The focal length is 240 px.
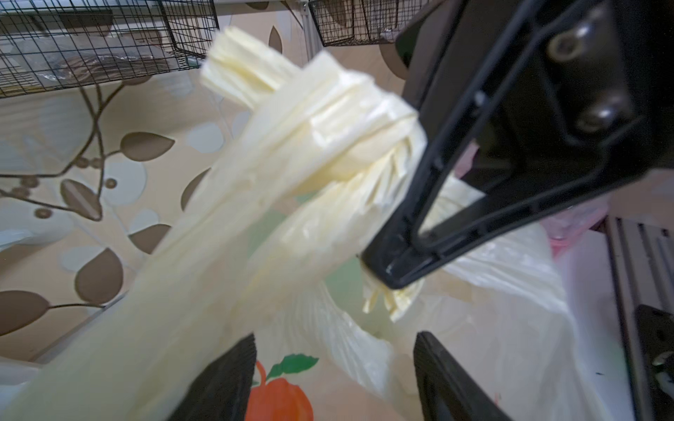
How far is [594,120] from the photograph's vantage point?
6.1 centimetres

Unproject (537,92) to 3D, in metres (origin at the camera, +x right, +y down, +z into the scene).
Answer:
(0.053, -0.029, 0.062)

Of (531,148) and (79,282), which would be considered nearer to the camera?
(531,148)

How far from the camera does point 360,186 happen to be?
5.7cm

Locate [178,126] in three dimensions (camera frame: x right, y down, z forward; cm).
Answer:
(-31.5, -15.6, 46.8)

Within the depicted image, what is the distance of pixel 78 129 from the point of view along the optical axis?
1.192 ft

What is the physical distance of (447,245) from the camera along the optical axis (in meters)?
0.07

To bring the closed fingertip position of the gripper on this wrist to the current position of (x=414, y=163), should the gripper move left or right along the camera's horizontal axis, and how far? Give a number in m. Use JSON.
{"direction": "right", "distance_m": 0.020}

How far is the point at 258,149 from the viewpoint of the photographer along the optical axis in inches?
2.10

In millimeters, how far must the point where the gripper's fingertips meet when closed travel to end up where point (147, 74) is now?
356

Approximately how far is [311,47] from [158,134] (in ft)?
1.49

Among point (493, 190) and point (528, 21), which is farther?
point (493, 190)

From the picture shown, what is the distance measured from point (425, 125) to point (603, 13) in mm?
41

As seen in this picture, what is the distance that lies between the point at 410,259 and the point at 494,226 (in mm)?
28

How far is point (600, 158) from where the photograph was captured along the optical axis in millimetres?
64

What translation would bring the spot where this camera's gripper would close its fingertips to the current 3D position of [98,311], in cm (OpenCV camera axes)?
(-44.4, 12.7, 34.2)

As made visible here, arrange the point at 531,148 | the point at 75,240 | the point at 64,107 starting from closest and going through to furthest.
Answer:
1. the point at 531,148
2. the point at 64,107
3. the point at 75,240

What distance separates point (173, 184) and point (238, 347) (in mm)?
521

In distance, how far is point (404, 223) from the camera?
2.56 inches

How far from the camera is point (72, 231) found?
15.35 inches

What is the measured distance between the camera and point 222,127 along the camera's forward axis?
0.54 m

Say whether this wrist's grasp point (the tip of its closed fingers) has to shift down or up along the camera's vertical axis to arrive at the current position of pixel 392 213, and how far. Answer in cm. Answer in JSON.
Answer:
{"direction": "up", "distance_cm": 5.0}

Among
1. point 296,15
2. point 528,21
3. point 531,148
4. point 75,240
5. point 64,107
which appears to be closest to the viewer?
point 528,21

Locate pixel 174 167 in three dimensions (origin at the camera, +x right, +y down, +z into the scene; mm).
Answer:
(-334, -82, 485)

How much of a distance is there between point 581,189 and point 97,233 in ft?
1.99
